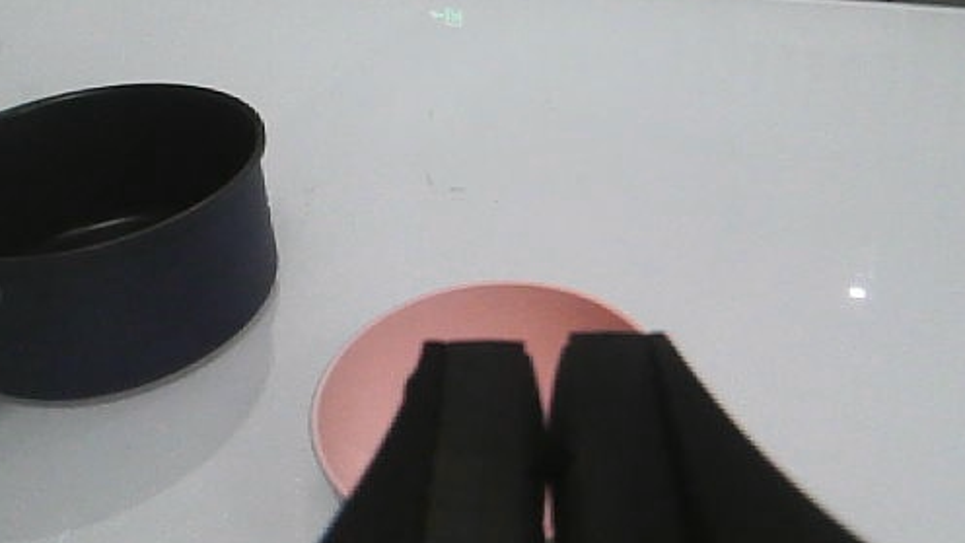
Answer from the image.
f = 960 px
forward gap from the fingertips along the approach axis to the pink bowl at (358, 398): 8.5 inches
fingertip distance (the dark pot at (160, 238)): 13.2 inches
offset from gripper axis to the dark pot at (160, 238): Left 6.3 inches / down 4.3 inches
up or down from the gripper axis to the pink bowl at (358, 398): Down
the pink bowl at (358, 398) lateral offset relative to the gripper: Left 2.7 inches
